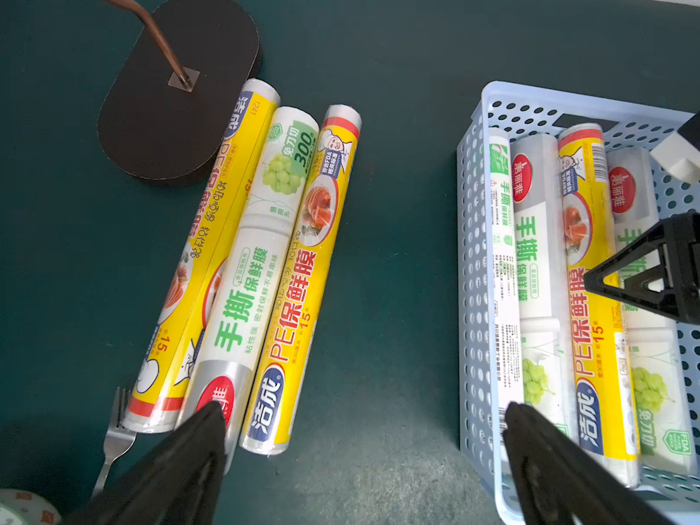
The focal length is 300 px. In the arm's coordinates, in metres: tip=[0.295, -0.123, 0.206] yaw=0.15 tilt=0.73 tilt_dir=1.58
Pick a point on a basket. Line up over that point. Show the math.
Basket: pixel (472, 282)
Where the gripper would land: (343, 365)
Offset right in the image ≈ 0.119 m
Offset up in the image ≈ 0.071 m
Image right, in the arm's axes = (cos(yaw), sin(yaw)) = (cos(0.15), sin(0.15)) = (0.989, 0.149)
Image up, in the arm's axes = (-sin(yaw), cos(yaw)) = (-0.149, 0.989)
Move = offset right × image right + offset up × image up = 0.119 × (0.989, 0.149) + 0.071 × (-0.149, 0.989) = (0.107, 0.088) m
Goal = tip + move = (0.295, -0.123) + (0.107, 0.088) = (0.402, -0.035) m
Distance to move = √(0.107² + 0.088²) = 0.139 m
Lined up already (within 0.02 m)? 0.139 ≥ 0.02, so no
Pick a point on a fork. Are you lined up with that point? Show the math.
Fork: pixel (112, 436)
Where the gripper would land: (343, 365)
Offset right in the image ≈ -0.195 m
Offset up in the image ≈ -0.051 m
Image right, in the arm's axes = (cos(yaw), sin(yaw)) = (cos(0.15), sin(0.15)) = (0.989, 0.149)
Image up, in the arm's axes = (-sin(yaw), cos(yaw)) = (-0.149, 0.989)
Move = offset right × image right + offset up × image up = -0.195 × (0.989, 0.149) + (-0.051) × (-0.149, 0.989) = (-0.185, -0.079) m
Goal = tip + move = (0.295, -0.123) + (-0.185, -0.079) = (0.110, -0.202) m
Distance to move = √((-0.185)² + (-0.079)²) = 0.201 m
Lined up (within 0.02 m)? 0.201 ≥ 0.02, so no
